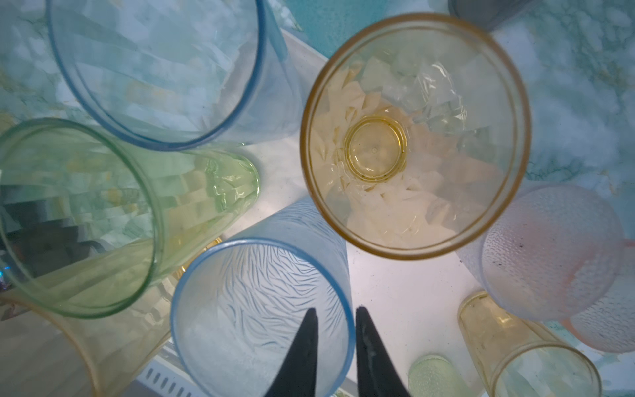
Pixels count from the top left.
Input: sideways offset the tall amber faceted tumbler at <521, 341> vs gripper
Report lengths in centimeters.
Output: 14cm right
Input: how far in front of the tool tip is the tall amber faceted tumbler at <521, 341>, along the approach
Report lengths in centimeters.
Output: 4cm
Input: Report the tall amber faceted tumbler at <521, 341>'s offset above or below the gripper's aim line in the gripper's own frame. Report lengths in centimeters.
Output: 8cm down
